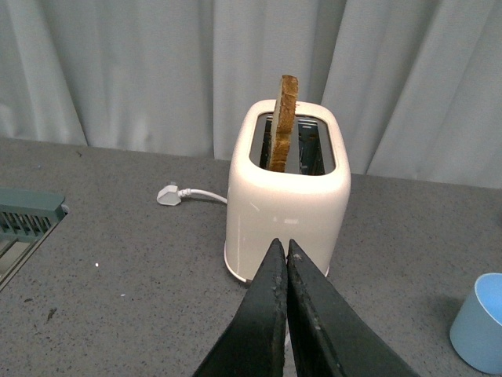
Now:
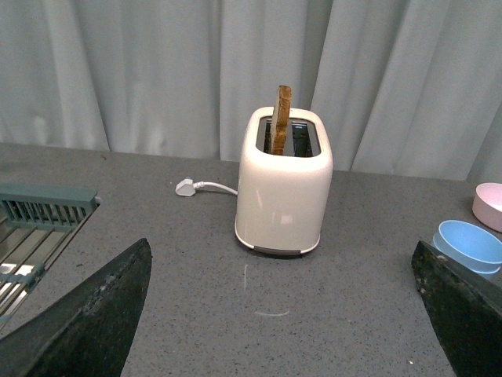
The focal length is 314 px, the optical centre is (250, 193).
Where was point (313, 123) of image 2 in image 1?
[325, 123]
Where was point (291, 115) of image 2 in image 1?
[297, 111]
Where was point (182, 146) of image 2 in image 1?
[170, 142]
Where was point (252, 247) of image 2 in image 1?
[244, 280]
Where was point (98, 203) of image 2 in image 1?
[65, 212]
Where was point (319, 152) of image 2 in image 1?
[333, 167]
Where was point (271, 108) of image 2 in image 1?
[273, 102]
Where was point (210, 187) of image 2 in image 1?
[199, 195]
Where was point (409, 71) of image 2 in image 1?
[446, 56]
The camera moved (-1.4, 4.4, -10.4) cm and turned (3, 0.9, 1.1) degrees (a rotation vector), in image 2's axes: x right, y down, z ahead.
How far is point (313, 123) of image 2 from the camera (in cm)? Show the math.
In image 1: (325, 123)
Lens distortion: small
Without the rotation = (325, 123) rotated by (-3, -0.9, -1.1) degrees = (318, 139)
Shift in y = 139 - 123 = 16 px
Pixels from centre = 139 - 193 = -54 px
Depth = (focal length * move down - pixels from centre * move ahead) / shift = (314 * 4.4 - (-54) * (-10.4)) / 16 = (1381.6 - 561.6) / 16 = 820 / 16 = 51.2 cm
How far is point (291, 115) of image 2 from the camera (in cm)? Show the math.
In image 1: (297, 111)
Lens distortion: small
Without the rotation = (297, 111) rotated by (-3, -0.9, -1.1) degrees = (290, 128)
Shift in y = 128 - 115 = 13 px
Pixels from centre = 128 - 193 = -65 px
Depth = (focal length * move down - pixels from centre * move ahead) / shift = (314 * 4.4 - (-65) * (-10.4)) / 13 = (1381.6 - 676) / 13 = 705.6 / 13 = 54.3 cm
